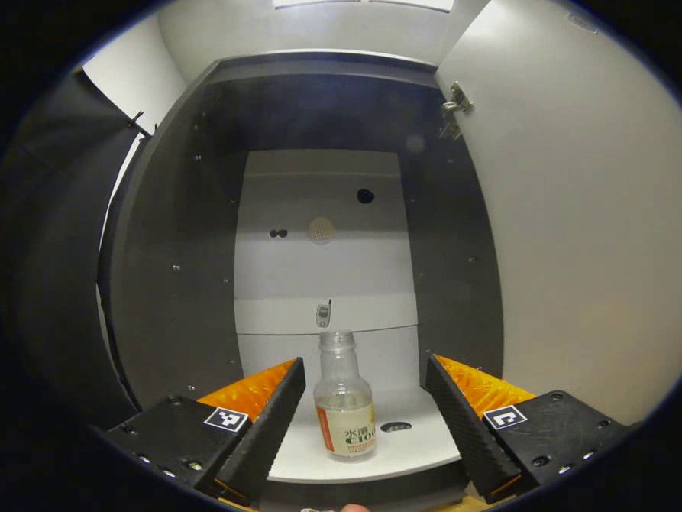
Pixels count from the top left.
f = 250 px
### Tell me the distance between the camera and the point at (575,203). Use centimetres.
10.5

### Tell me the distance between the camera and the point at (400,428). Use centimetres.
26.5

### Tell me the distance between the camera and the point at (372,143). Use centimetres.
45.4

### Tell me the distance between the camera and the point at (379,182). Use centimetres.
47.8

